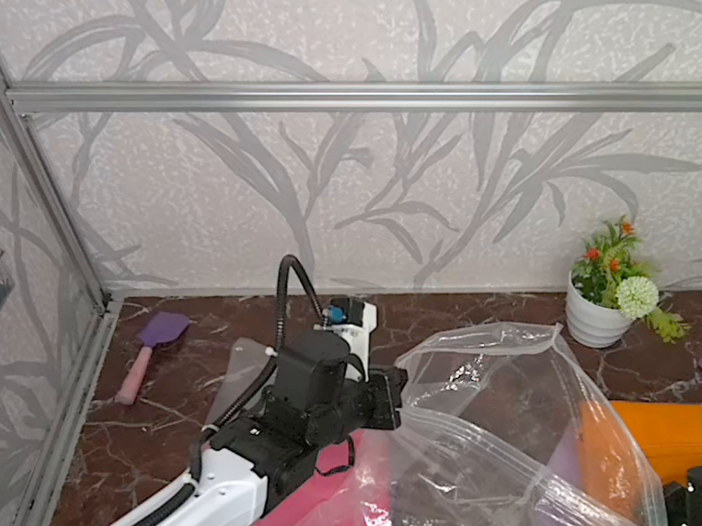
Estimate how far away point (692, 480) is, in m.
0.718
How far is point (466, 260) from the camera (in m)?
1.226
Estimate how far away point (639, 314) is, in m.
1.027
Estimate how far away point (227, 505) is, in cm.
54.9
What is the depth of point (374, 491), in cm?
89.3
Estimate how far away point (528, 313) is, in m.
1.212
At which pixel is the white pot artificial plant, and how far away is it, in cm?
(609, 289), 104.1 cm
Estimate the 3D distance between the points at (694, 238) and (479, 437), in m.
0.653
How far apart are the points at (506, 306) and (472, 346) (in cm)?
37.6
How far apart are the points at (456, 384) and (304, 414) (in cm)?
36.7
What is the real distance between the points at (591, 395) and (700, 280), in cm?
57.1
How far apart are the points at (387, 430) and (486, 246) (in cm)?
57.3
